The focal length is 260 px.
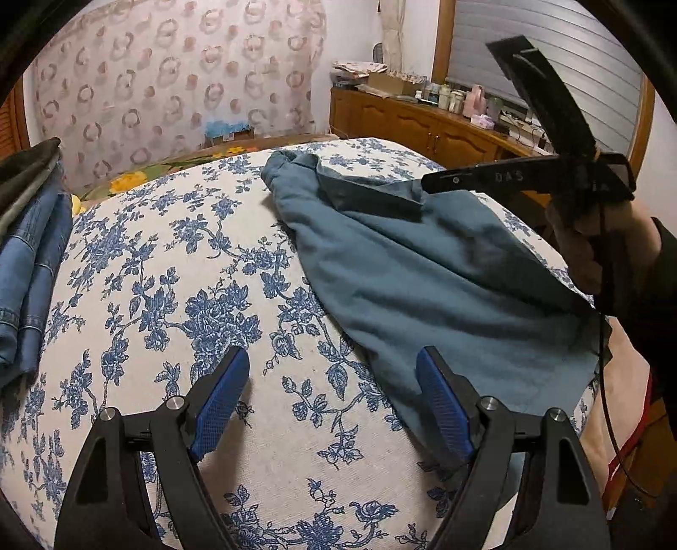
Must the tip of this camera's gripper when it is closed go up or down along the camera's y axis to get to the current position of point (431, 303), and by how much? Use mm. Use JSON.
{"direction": "up", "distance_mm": 24}

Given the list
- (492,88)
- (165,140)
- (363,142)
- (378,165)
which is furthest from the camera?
(165,140)

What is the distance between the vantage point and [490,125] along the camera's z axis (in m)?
1.03

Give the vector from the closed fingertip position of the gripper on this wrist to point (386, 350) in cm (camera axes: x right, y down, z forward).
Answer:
(2.8, -0.1, 0.1)

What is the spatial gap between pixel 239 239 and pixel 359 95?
76.29 inches

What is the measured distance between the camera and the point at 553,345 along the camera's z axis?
13.1 centimetres

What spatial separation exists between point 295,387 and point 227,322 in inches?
2.20

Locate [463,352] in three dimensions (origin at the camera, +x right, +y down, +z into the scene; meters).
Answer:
(0.074, 0.038, 0.133)

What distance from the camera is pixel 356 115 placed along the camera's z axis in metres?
1.68

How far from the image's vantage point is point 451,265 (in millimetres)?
171

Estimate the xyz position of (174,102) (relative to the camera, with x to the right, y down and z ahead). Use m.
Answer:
(-1.082, -1.251, 1.217)

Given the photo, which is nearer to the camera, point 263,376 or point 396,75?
point 263,376

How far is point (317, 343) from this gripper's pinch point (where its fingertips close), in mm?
13

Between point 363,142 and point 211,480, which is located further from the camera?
point 363,142

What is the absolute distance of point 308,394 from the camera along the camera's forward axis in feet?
0.39

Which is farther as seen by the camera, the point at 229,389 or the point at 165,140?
the point at 165,140

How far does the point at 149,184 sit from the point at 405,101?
1635 mm

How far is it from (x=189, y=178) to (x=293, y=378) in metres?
0.28

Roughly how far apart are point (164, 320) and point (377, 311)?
0.13 m

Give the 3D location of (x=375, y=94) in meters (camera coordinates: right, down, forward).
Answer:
(0.294, -1.317, 1.448)

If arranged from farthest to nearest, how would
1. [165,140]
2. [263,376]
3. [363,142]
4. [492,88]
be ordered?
[165,140] → [492,88] → [363,142] → [263,376]

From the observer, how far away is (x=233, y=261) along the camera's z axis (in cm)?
17.7

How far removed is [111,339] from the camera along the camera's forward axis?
4.81 inches

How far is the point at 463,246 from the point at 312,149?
0.854 ft

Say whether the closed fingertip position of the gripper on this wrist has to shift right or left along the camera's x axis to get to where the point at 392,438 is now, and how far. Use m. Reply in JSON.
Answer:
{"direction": "right", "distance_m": 0.028}

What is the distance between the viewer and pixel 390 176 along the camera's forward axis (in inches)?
11.52

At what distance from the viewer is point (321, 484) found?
9.0 centimetres
